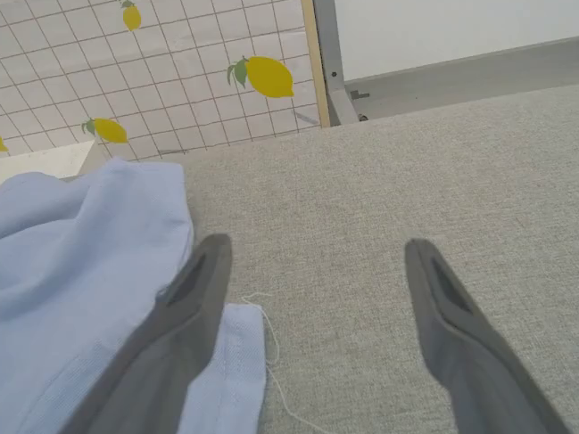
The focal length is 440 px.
which nearer pixel column 128, row 2 vs pixel column 491, row 153: pixel column 491, row 153
3D dist pixel column 491, row 153 to pixel column 128, row 2: 61.0 cm
more remote of pixel column 178, row 130 and pixel column 369, row 228: pixel column 178, row 130
pixel column 153, row 237 camera range: 26.3 cm
pixel column 176, row 200 distance from viewpoint: 26.5 cm
pixel column 301, row 50 range from camera: 72.9 cm
